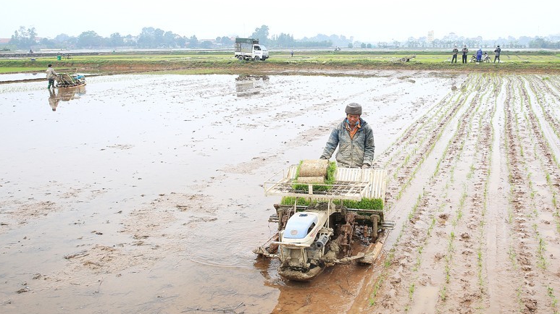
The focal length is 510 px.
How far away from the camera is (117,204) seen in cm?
948

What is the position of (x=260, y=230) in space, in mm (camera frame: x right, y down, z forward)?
(-314, 1180, 8146)

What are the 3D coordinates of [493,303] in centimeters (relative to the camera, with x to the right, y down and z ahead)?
(241, 166, 571)

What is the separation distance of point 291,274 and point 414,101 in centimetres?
1810

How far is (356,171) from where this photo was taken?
7609mm

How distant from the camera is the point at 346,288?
20.3 feet

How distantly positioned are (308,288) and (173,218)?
3.42 metres

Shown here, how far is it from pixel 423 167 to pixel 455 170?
70 cm

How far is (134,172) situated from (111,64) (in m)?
40.8

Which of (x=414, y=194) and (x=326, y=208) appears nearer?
(x=326, y=208)

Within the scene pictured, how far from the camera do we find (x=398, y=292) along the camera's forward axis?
6.05m

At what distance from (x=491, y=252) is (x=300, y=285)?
2.75 meters

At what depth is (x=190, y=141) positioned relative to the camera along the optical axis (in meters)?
14.7

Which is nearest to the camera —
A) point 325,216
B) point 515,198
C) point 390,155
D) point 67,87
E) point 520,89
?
point 325,216

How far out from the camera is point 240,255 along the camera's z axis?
727 cm

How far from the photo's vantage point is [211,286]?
21.0ft

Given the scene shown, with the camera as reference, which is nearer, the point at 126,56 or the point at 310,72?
the point at 310,72

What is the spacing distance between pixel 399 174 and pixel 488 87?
61.3ft

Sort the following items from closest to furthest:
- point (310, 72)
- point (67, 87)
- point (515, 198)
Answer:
point (515, 198) → point (67, 87) → point (310, 72)

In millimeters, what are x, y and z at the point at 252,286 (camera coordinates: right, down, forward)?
(-345, 1623, 6368)

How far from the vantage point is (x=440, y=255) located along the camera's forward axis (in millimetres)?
6989

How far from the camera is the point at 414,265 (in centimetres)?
672

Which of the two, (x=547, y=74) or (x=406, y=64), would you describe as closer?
(x=547, y=74)
